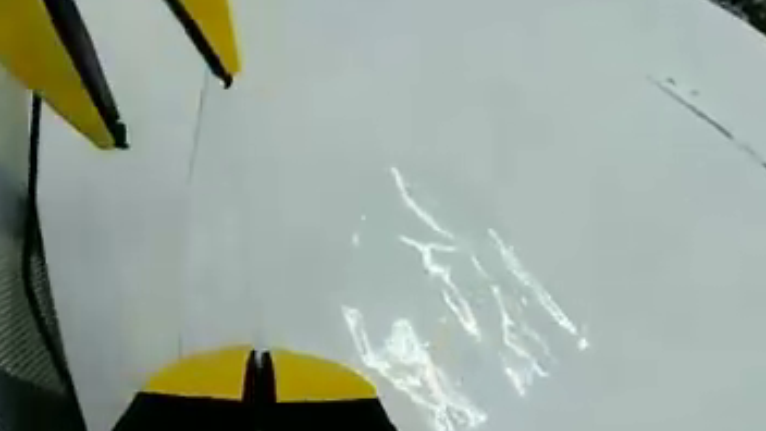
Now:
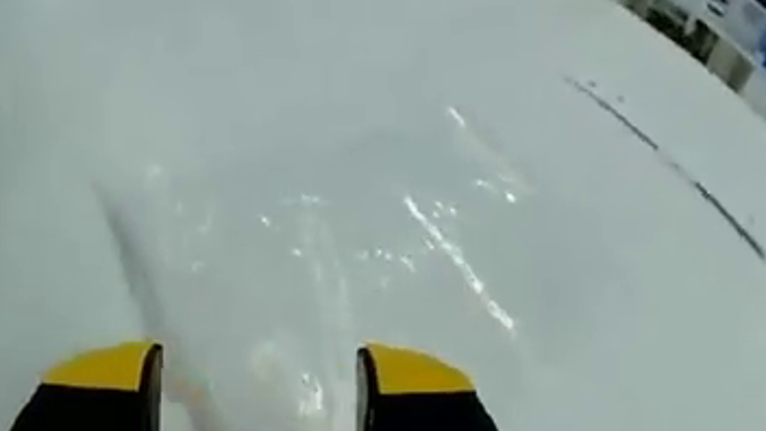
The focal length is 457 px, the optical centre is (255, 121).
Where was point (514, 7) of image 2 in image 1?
[587, 12]
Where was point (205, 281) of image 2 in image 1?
[371, 280]
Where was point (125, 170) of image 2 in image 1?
[293, 201]
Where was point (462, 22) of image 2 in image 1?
[542, 37]
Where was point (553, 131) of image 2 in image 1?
[628, 130]
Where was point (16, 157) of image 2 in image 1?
[198, 199]
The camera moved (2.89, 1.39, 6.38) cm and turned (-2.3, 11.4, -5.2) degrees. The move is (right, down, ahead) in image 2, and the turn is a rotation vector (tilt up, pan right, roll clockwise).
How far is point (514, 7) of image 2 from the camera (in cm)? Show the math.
Match in image 1: (587, 12)
Lens distortion: too large to triangulate
Depth ≈ 53.1 cm
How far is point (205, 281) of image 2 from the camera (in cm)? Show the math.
Match in image 1: (371, 280)
Lens distortion: too large to triangulate
Depth ≈ 18.3 cm
